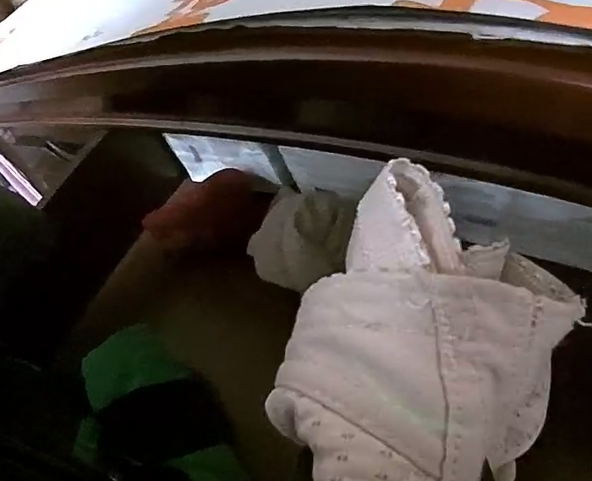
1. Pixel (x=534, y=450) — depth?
0.187 metres.
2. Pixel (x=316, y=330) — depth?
0.107 metres.
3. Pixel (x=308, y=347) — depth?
0.107 metres.
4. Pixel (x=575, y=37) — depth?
0.103 metres.
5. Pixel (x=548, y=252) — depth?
0.233 metres.
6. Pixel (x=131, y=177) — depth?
0.359 metres.
